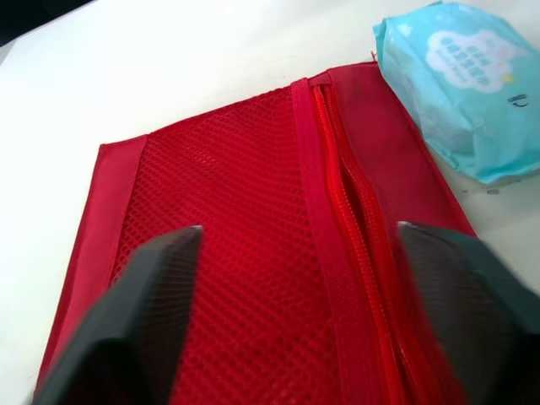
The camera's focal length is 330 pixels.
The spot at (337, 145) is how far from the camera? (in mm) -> roughly 147 mm
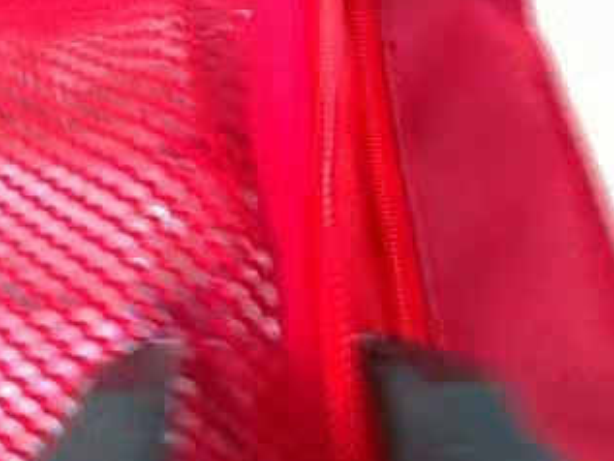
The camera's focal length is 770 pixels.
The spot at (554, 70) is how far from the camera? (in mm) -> roughly 143 mm
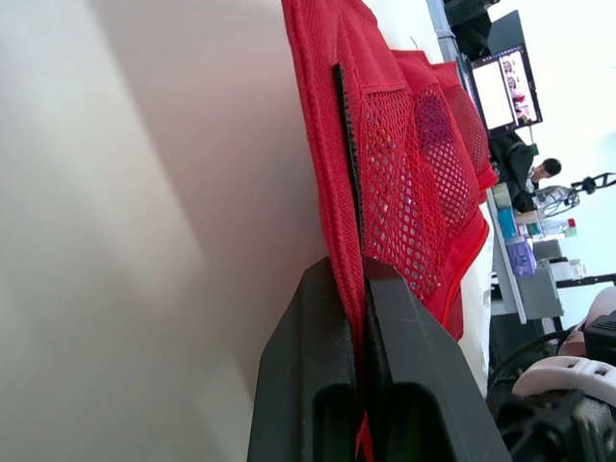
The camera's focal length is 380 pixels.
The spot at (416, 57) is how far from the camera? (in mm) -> roughly 233 mm
